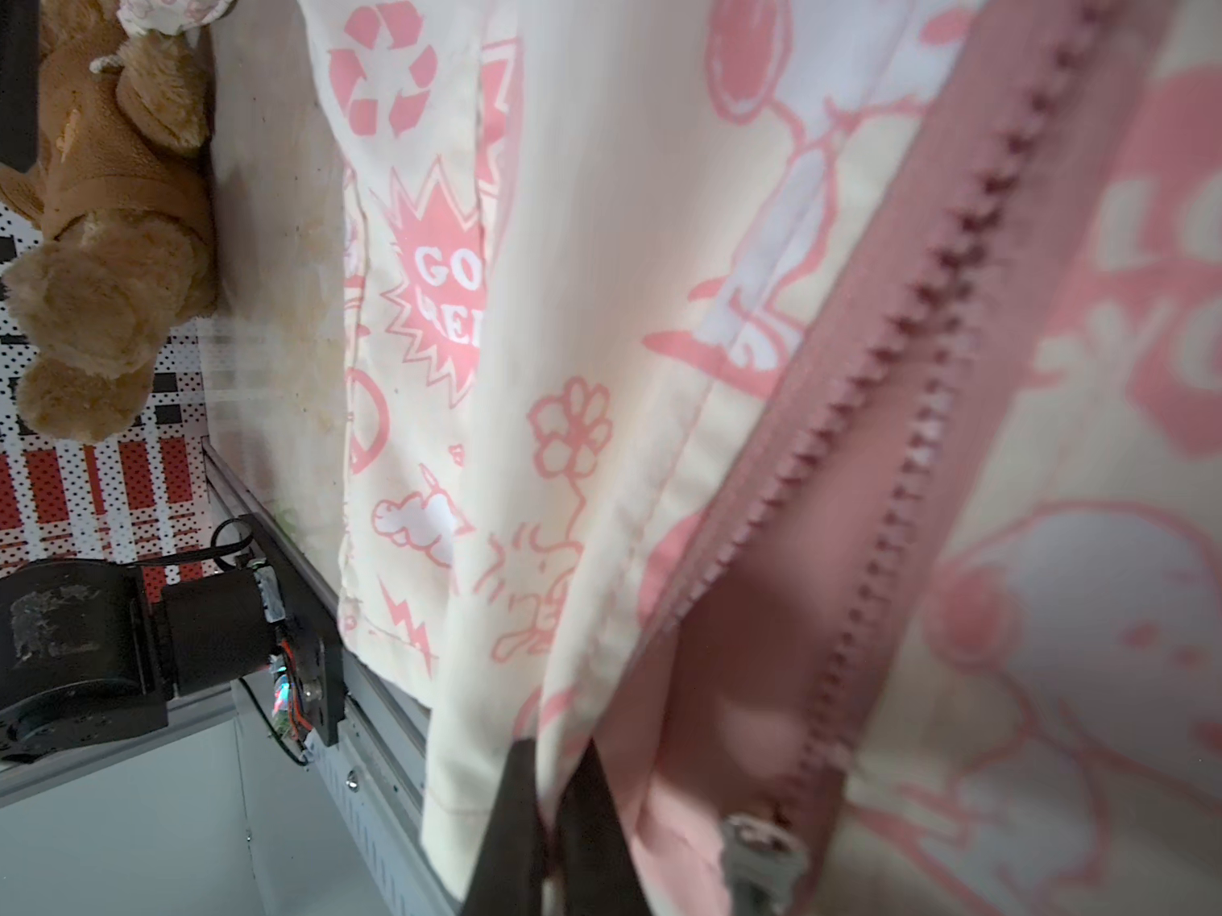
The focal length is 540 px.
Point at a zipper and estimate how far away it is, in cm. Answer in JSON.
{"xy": [932, 337], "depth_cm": 5.9}
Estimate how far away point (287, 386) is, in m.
0.30
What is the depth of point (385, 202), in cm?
14.1
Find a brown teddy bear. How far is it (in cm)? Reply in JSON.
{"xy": [116, 279], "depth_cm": 31.4}
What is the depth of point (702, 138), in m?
0.06
